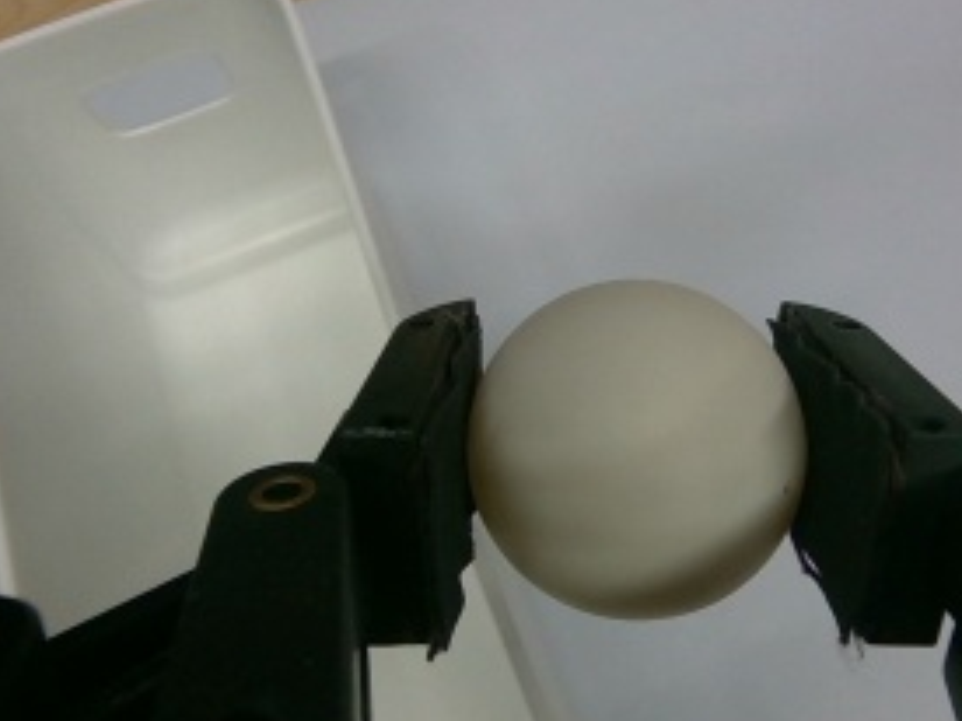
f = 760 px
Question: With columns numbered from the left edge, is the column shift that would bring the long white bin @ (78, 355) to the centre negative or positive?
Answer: positive

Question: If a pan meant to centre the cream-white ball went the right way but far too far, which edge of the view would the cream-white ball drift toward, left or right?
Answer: left

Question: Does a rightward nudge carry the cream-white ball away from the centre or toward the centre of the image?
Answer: away from the centre

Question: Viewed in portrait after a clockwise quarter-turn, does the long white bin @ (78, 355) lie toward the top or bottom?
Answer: top

